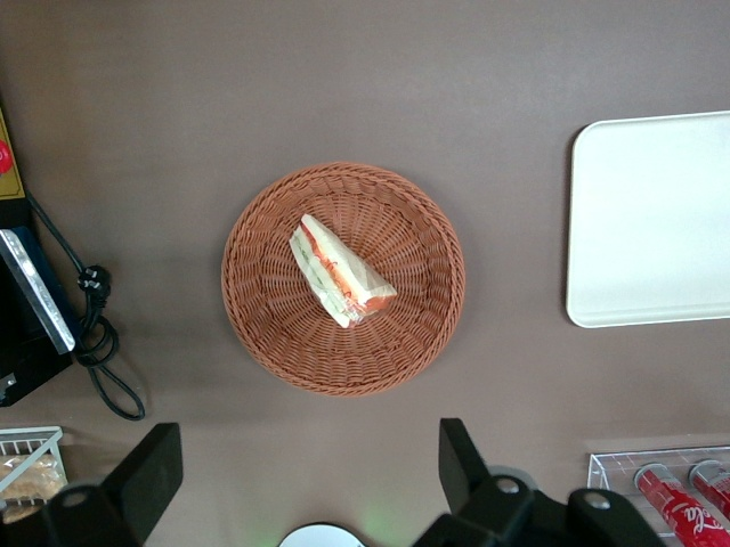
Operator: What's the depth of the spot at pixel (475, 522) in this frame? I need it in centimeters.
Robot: 8.8 centimeters
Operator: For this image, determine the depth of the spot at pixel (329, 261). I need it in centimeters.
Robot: 49.8 centimeters
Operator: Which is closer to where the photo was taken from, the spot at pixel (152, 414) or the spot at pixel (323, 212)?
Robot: the spot at pixel (323, 212)
